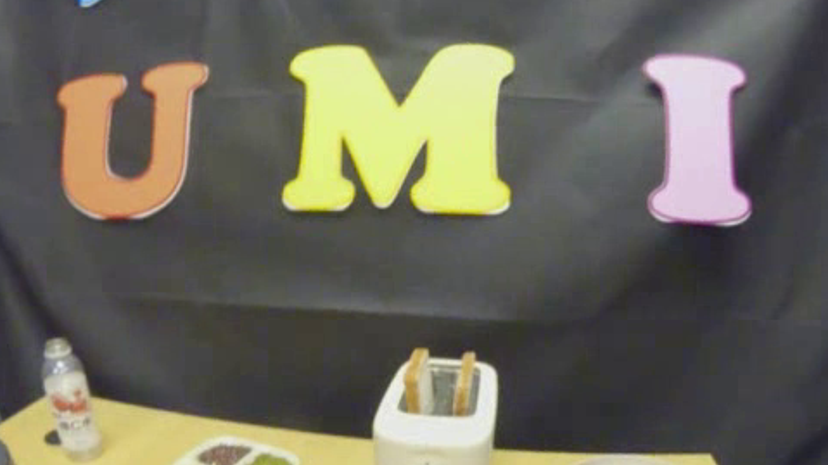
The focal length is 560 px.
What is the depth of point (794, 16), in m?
0.70
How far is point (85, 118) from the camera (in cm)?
79.6
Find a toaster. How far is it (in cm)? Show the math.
Pixel: (429, 446)
Edges: (375, 452), (491, 452)
Size in the image = 491 - 375 = 116 px
Physical size ≈ 11.7 cm
Distance = focal length × physical size / size in the image = 560 × 11.7 / 116 = 56.5 cm
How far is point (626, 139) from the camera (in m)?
0.80
